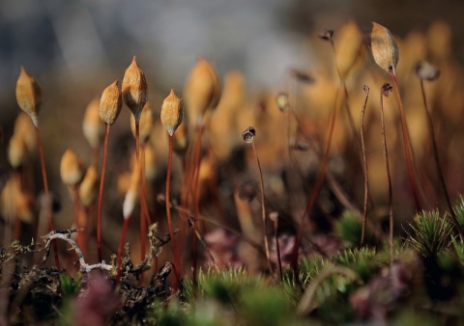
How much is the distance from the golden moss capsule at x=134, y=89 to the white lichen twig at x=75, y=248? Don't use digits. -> twenty millimetres
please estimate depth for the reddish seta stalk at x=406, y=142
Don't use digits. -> ninety-eight millimetres
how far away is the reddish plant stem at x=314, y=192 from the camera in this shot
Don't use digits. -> one hundred six millimetres
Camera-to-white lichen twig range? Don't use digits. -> ninety-three millimetres
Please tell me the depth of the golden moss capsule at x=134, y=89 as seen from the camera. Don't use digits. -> ninety-six millimetres
